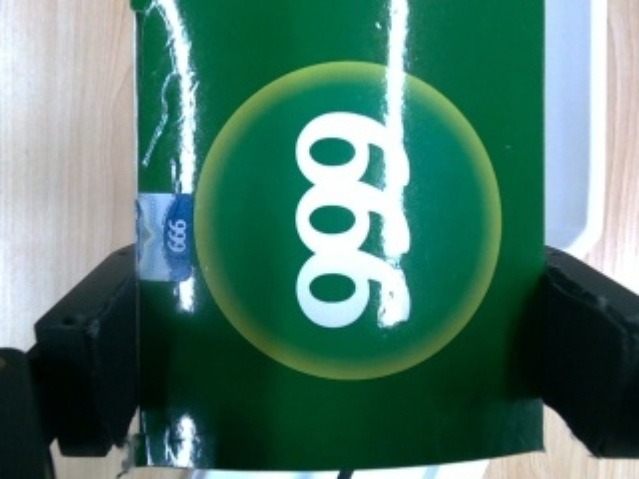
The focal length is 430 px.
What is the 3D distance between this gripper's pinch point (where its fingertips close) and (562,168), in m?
0.138

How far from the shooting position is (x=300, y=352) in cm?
6.5

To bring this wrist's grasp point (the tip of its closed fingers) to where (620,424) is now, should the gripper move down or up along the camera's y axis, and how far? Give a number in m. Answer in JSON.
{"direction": "down", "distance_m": 0.019}

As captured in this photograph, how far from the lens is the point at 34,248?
0.265m

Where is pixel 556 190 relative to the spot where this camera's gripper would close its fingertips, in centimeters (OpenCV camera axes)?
(10.1, -3.0, 8.4)

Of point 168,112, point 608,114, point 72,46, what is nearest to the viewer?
point 168,112

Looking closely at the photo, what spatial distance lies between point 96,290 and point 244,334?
0.085 ft

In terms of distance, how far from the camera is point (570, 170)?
19.1 cm

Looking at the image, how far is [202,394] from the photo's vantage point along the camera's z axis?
6.5cm

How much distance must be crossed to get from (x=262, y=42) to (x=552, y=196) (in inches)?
6.88

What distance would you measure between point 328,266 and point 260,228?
1.2 cm

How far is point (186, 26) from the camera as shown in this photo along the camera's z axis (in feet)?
0.206

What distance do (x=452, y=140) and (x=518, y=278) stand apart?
2.5cm

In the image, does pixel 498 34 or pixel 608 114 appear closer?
pixel 498 34

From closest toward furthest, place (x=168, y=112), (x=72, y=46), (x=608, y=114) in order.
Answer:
1. (x=168, y=112)
2. (x=72, y=46)
3. (x=608, y=114)

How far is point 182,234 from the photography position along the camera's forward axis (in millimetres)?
64

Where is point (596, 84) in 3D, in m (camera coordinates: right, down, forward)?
(0.114, -0.064, 0.185)

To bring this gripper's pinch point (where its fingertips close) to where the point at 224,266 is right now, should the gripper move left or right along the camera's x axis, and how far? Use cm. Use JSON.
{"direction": "left", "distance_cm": 1.7}

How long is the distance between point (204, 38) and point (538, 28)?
0.052 meters

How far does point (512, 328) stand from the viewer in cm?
7.1

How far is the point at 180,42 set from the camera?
0.206ft

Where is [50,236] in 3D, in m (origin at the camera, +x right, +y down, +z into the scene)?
(-0.171, -0.002, 0.266)

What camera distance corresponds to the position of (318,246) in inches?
2.56

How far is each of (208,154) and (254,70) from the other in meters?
0.014

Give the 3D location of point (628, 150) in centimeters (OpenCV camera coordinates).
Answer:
(23.2, -6.7, 33.7)

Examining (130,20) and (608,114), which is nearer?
(130,20)

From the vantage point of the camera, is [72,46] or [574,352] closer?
[574,352]
